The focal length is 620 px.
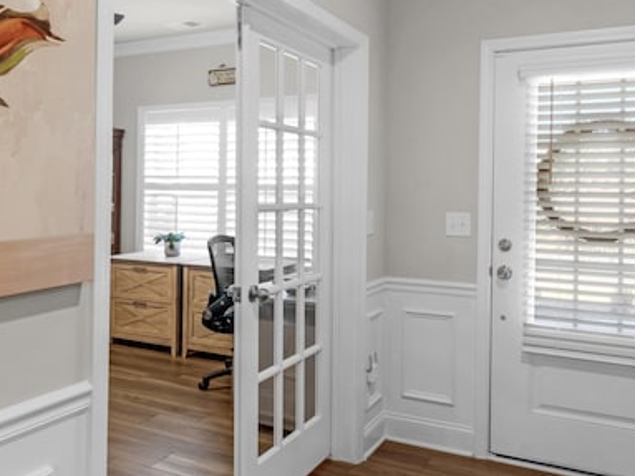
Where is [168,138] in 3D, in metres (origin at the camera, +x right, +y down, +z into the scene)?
(-1.34, -0.90, 5.50)

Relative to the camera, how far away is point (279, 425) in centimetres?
263

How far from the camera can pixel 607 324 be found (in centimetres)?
290

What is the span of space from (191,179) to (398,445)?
3064mm

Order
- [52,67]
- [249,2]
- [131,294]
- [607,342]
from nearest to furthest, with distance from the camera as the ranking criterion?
[52,67], [249,2], [607,342], [131,294]

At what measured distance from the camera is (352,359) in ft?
9.87

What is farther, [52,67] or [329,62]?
[329,62]

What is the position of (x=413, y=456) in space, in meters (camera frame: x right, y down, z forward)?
(0.47, 1.07, 3.17)

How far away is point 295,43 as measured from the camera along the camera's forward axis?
8.50 feet

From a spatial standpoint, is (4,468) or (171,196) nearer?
(4,468)

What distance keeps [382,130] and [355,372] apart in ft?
3.99

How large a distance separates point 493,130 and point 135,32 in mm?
3427

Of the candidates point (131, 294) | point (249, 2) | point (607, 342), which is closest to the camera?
point (249, 2)

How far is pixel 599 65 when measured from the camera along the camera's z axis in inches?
111

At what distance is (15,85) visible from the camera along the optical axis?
1237mm

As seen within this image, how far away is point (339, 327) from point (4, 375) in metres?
1.86

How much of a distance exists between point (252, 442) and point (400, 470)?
0.92 meters

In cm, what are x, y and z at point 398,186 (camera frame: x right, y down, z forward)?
(43, -27, 327)

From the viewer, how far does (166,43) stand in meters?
5.37

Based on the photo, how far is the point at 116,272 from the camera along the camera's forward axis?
5167 mm

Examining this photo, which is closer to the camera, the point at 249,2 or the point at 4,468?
the point at 4,468

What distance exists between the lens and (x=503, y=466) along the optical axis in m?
3.09

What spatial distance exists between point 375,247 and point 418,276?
0.28 m
